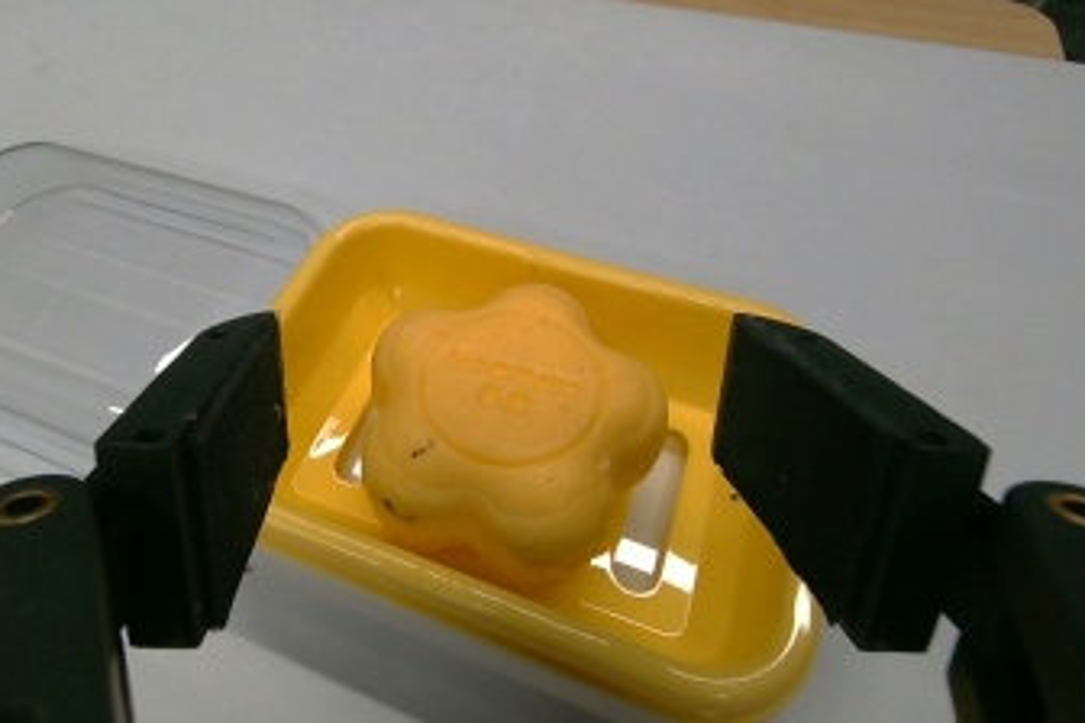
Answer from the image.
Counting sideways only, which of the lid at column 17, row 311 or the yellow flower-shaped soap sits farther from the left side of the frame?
the yellow flower-shaped soap
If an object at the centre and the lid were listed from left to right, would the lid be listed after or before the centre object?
before
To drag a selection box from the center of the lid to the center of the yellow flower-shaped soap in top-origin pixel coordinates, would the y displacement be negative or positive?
positive
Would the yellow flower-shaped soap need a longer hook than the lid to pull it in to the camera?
no
